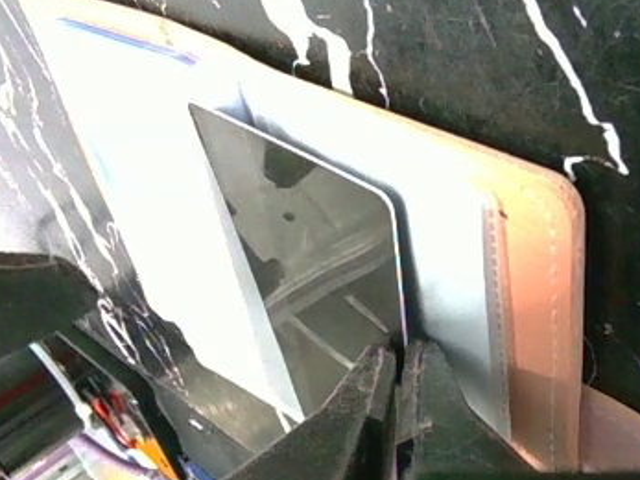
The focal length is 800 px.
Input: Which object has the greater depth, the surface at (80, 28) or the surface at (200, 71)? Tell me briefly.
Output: The surface at (80, 28) is more distant.
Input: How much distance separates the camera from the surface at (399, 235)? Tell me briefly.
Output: Roughly 131mm.
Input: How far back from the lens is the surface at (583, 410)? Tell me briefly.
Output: About 125mm.
